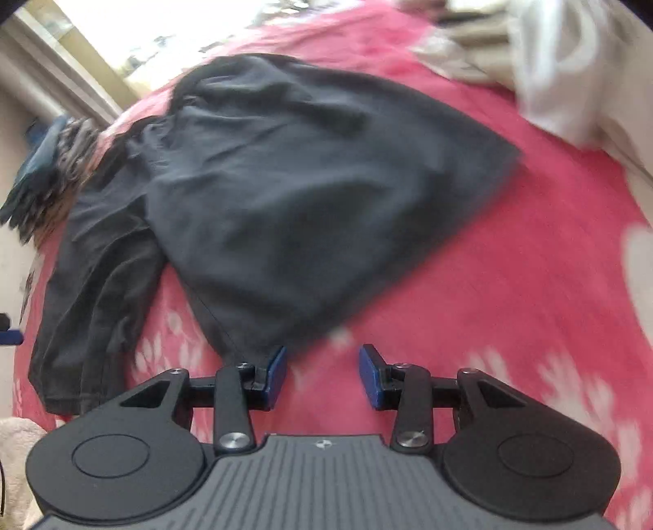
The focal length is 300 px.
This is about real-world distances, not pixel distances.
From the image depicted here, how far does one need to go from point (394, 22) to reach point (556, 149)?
0.400 metres

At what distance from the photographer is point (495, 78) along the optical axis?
0.699ft

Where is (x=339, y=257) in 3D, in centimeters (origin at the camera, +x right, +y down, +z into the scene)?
(0.9, -1.3, 18.7)

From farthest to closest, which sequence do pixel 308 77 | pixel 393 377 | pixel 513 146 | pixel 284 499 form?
pixel 308 77 > pixel 513 146 > pixel 393 377 > pixel 284 499

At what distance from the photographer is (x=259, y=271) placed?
192 mm

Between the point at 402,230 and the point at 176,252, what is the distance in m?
0.173

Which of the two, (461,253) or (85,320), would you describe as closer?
(461,253)

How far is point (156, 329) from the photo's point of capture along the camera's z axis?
0.224 m

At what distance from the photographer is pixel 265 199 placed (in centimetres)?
21.3

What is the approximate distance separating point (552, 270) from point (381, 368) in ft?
0.425

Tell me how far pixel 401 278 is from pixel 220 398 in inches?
5.03

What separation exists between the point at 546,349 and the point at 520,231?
0.251 ft

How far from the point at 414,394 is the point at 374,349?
4.8cm

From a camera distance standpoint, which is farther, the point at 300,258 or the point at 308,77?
the point at 308,77

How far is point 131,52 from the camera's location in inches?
51.14

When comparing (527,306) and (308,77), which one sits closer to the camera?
(527,306)

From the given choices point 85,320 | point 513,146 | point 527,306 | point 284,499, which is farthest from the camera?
point 85,320

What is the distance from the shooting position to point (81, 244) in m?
0.313

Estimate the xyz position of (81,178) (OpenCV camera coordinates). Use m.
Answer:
(-0.492, -0.201, 0.439)

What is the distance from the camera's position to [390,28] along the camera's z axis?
0.361 metres

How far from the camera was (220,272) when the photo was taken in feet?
0.649

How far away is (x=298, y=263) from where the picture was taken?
0.627ft

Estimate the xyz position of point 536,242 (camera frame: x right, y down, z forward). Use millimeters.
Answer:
(131, -22, 154)
